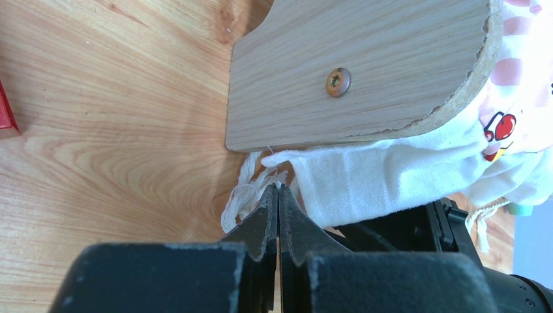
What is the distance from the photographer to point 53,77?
0.134 m

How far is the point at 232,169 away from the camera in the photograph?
0.193 meters

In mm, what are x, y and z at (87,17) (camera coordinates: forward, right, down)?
(144, -100, -73)

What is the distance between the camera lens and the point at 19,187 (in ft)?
0.410

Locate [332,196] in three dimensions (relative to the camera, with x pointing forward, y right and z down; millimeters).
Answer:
(139, 25, 18)

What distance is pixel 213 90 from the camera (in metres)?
0.186

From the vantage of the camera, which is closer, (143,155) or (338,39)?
(338,39)

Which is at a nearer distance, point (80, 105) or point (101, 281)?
point (101, 281)

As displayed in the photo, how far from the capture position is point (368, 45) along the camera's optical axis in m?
0.108

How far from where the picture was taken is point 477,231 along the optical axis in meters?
0.476

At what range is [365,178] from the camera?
0.439ft

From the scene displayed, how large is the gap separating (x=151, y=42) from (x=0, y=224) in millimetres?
115

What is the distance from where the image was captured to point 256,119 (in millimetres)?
163

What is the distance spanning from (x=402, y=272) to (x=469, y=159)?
12.0 centimetres

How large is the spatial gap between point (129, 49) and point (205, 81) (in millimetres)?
46

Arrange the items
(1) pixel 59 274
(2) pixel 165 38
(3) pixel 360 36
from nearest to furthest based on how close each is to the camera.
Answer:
(3) pixel 360 36 → (1) pixel 59 274 → (2) pixel 165 38

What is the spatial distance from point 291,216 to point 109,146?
0.357ft
